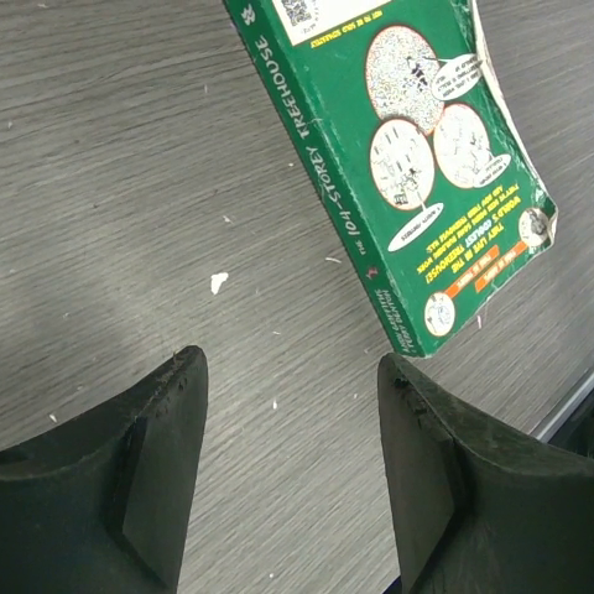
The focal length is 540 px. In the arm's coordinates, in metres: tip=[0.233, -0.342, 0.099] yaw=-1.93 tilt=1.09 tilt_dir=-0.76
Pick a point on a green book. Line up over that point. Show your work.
Green book: at (374, 67)
Spot straight below the gripper: (169, 358)
Error right in the picture: about 0.085 m
Error up in the picture: about 0.135 m
Picture right, in the arm's axes = (cos(yaw), sin(yaw)) = (cos(-1.93), sin(-1.93)) = (-0.352, -0.936)
Picture up, in the arm's axes = (-sin(yaw), cos(yaw)) = (0.936, -0.352)
Move = error right * picture right + error up * picture up = 0.085 * (-0.352, -0.936) + 0.135 * (0.936, -0.352) = (0.096, -0.127) m
Target = tip + move = (0.233, -0.342) + (0.096, -0.127) = (0.329, -0.469) m
Distance to move = sqrt(0.096^2 + (-0.127)^2) = 0.159 m
Lined up to begin with (within 0.02 m)? 0.159 >= 0.02, so no
